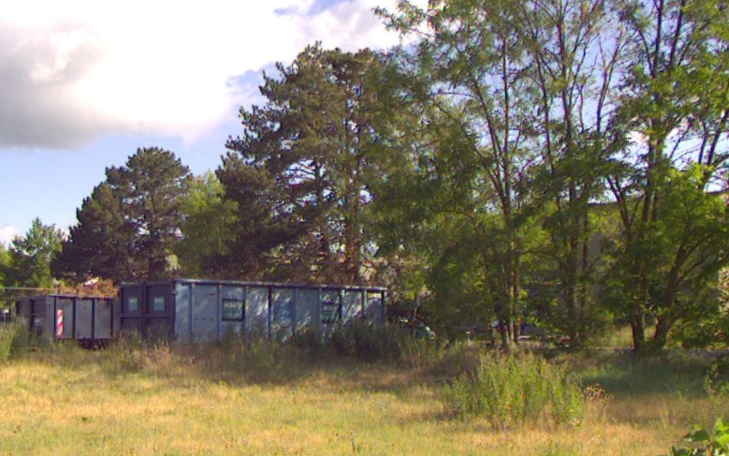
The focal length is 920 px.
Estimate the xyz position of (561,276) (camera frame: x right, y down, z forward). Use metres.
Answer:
(3.91, 0.99, 20.13)

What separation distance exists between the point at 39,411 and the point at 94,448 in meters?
2.36

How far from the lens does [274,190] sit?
58272 millimetres

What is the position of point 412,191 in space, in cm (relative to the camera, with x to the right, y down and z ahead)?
(98, -76, 2127)

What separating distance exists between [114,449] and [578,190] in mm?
13487

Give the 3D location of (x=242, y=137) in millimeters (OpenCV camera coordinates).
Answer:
(-8408, -5989, 63562)

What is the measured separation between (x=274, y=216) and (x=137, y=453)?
47.4 meters

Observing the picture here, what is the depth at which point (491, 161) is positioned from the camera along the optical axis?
22.5 metres

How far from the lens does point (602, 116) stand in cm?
1903

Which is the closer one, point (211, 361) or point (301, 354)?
point (211, 361)

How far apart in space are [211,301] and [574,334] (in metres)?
7.67

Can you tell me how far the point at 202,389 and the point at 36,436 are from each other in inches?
186

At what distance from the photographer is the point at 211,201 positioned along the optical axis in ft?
238

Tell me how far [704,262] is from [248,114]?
45486 mm

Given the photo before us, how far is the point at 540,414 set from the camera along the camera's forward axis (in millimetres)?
11823

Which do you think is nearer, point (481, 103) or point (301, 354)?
point (301, 354)

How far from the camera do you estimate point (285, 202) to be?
5939 cm

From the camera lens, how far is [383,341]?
2056 centimetres

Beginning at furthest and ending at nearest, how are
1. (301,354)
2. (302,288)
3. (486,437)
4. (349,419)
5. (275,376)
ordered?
(302,288) → (301,354) → (275,376) → (349,419) → (486,437)

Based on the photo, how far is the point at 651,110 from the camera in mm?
18464

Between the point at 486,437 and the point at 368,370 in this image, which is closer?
the point at 486,437

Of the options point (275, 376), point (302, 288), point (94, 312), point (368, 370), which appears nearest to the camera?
point (275, 376)

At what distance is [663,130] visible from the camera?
20.4 meters
